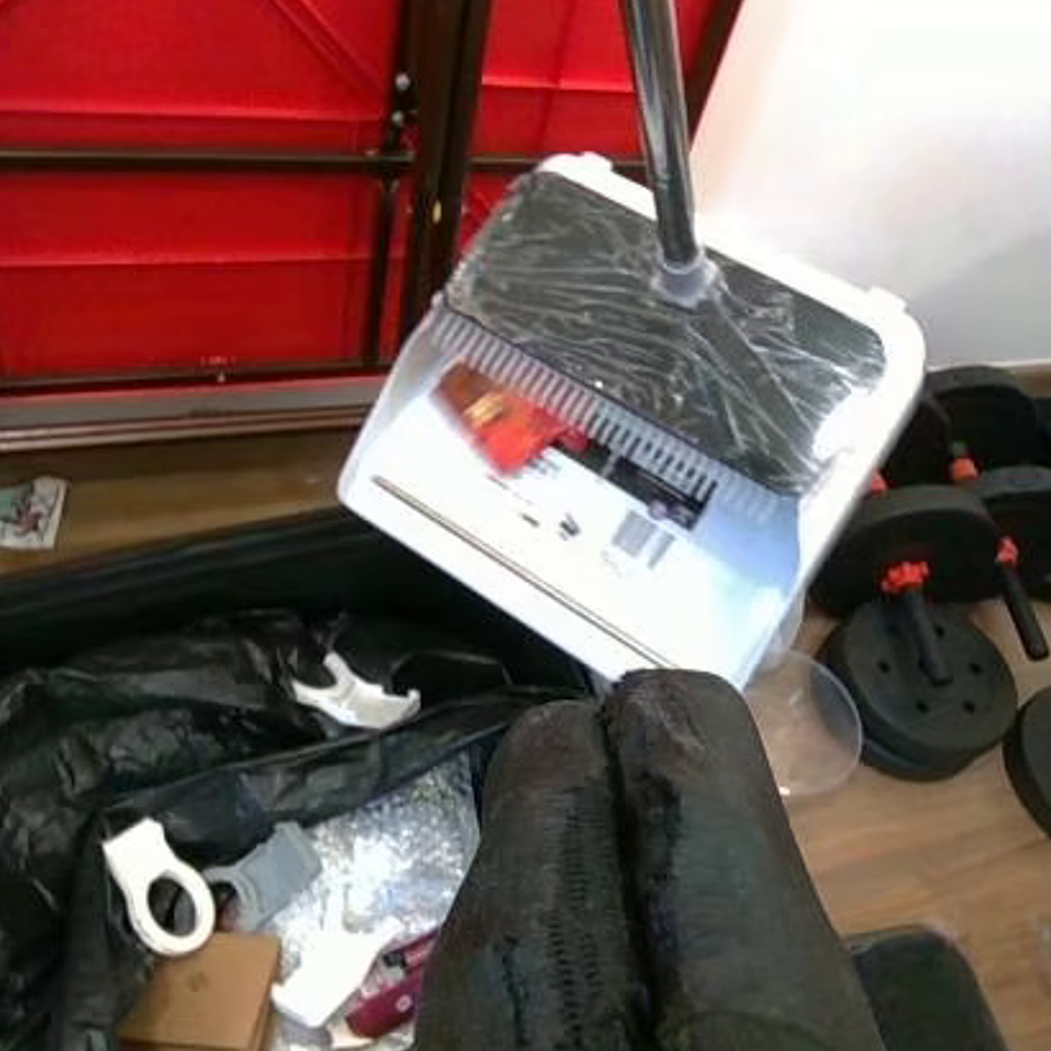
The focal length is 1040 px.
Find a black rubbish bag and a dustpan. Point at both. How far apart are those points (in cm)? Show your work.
Black rubbish bag: at (6, 965), depth ≈ 58.5 cm
Dustpan: at (724, 388), depth ≈ 53.5 cm
Offset across the image ≈ 51.0 cm
Depth offset = 58.5 − 53.5 = 5.0 cm
Straight-line distance = √(offset across the image² + depth offset²) = √(51.0² + 5.0²) = 51.2 cm
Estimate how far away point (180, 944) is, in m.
0.67
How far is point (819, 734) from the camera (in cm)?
104.0
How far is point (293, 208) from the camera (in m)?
0.80
